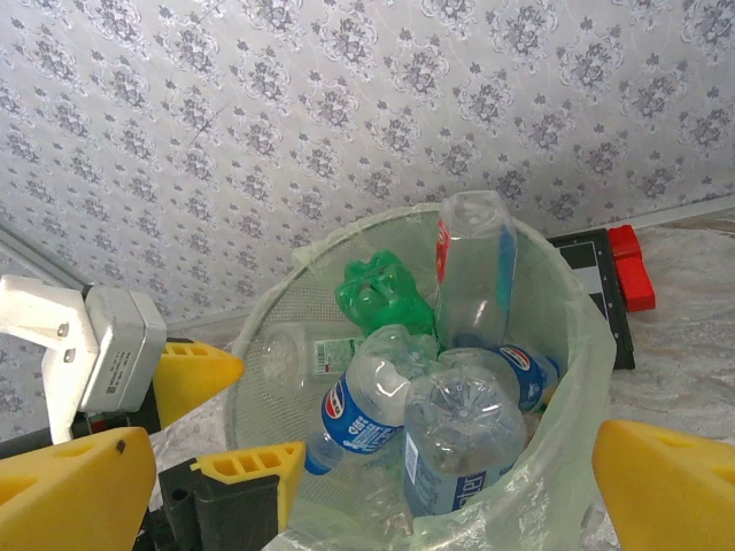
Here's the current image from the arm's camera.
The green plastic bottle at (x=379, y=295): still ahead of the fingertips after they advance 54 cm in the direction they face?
No
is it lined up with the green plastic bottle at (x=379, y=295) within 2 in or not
No
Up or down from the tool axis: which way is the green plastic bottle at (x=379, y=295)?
Down
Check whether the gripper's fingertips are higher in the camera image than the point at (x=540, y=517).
Yes
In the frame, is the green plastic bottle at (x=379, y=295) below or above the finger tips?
Above
